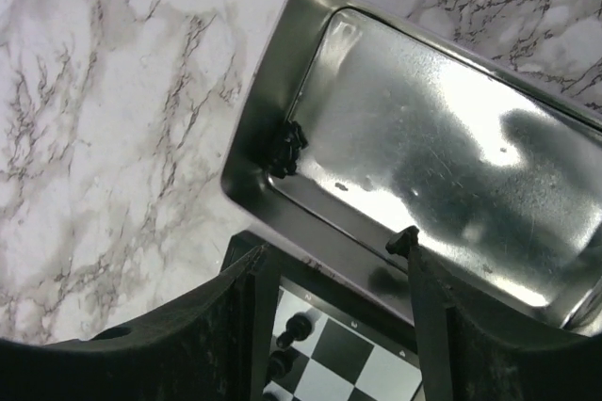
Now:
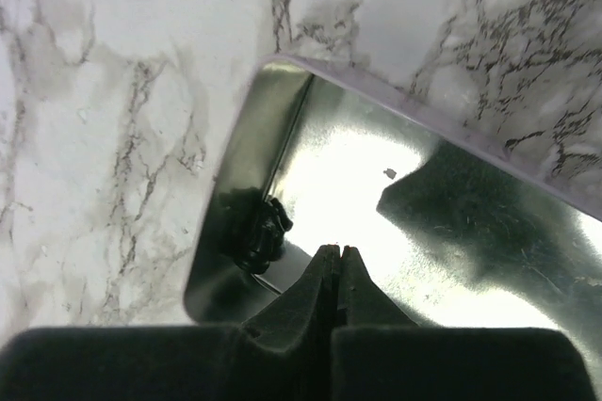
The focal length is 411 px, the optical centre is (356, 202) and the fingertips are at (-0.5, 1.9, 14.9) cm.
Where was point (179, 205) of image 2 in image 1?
[215, 132]
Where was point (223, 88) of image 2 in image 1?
[259, 33]
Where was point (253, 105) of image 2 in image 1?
[285, 25]
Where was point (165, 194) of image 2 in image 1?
[205, 124]
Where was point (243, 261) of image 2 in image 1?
[267, 164]
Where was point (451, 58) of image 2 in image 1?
[434, 2]
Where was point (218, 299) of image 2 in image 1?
[245, 192]
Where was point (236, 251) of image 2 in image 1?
[262, 157]
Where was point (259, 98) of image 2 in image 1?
[290, 19]
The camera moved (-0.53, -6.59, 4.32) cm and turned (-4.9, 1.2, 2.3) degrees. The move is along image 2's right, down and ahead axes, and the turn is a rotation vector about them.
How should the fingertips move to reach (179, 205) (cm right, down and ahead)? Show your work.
Match in image 1: (215, 132)
Lens distortion: small
With the camera's turn undone = (215, 132) rotated by (4.9, -1.2, -2.3) degrees = (199, 101)
Parallax in y = 101 − 205 = -104 px
Pixels from centre = 101 − 202 = -101 px
Depth = (focal length × move down − pixels from centre × move ahead) ÷ parallax = (411 × (-6.59) − (-101) × 4.32) ÷ (-104) = (-2708.49 − (-436.32)) ÷ (-104) = -2272.17 ÷ (-104) = 21.8 cm
Right of the camera = (x − centre x) × depth ÷ focal length = (179 − 356) × 21.8 ÷ 411 = -9.4 cm
Down from the camera = (y − centre y) × depth ÷ focal length = (205 − 202) × 21.8 ÷ 411 = 0.2 cm
From the fingertips = (right, down, depth) − fingertips = (-9.4, 0.2, 21.8) − (-0.5, 1.9, 14.9) = (-8.9, -1.7, 6.9) cm
Between the fingers? no
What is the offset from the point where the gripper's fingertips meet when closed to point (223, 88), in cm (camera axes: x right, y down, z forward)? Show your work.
Match in image 1: (259, 33)
Lens distortion: small
With the camera's turn undone = (259, 33) rotated by (4.9, -1.2, -2.3) degrees = (238, -6)
Parallax in y = -6 − 88 = -94 px
Pixels from centre = -6 − 202 = -208 px
Depth = (focal length × move down − pixels from centre × move ahead) ÷ parallax = (411 × (-6.59) − (-208) × 4.32) ÷ (-94) = (-2708.49 − (-898.56)) ÷ (-94) = -1809.93 ÷ (-94) = 19.3 cm
Right of the camera = (x − centre x) × depth ÷ focal length = (223 − 356) × 19.3 ÷ 411 = -6.2 cm
Down from the camera = (y − centre y) × depth ÷ focal length = (88 − 202) × 19.3 ÷ 411 = -5.4 cm
From the fingertips = (right, down, depth) − fingertips = (-6.2, -5.4, 19.3) − (-0.5, 1.9, 14.9) = (-5.7, -7.3, 4.4) cm
Between the fingers? no
